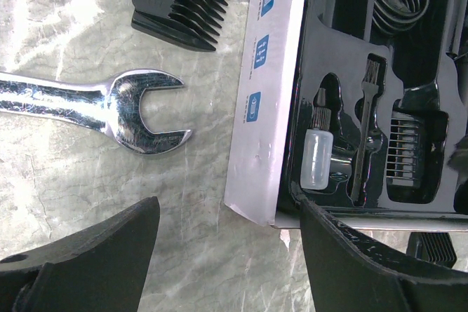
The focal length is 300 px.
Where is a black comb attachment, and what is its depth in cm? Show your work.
Location: (180, 21)
Edge pixels: (132, 25), (221, 25)
Size in the image = 221 − 132 = 89 px
Actual size ≈ 5.1 cm
Depth = focal length × actual size ÷ size in the image = 300 × 5.1 ÷ 89 = 17.2 cm
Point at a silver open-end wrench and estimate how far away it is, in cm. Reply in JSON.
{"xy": [99, 106], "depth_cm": 15.7}
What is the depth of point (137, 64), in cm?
16.9
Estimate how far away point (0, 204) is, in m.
0.151
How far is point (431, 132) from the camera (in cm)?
20.0
